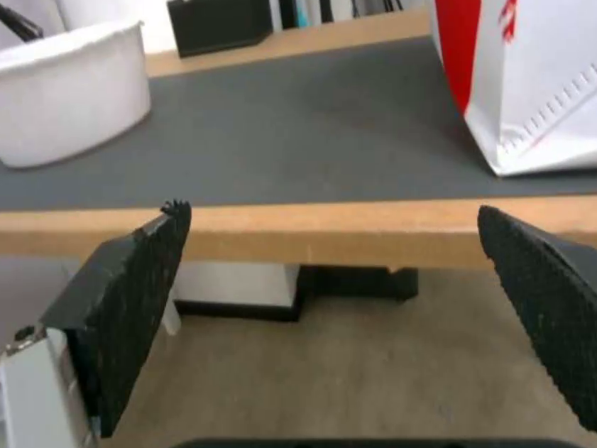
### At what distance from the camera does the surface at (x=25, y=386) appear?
Its depth is about 0.067 m.

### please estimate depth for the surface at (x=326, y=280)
Roughly 1.379 m from the viewpoint.

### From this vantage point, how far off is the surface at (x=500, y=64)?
Around 0.211 m.

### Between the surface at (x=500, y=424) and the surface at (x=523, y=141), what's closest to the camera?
The surface at (x=523, y=141), it seems.

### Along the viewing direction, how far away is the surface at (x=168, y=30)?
Its depth is about 0.928 m.

